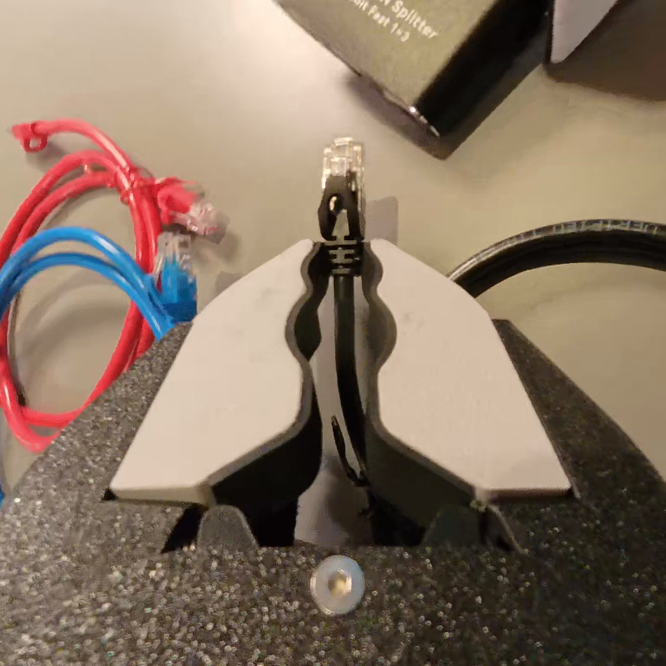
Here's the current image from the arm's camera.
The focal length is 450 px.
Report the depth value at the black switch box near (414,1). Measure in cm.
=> 11.6 cm
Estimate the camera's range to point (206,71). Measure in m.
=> 0.194 m
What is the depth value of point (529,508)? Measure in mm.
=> 64 mm
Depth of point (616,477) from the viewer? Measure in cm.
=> 6.7 cm
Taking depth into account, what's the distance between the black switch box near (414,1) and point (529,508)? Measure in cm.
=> 12.9 cm
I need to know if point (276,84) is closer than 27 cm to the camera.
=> yes
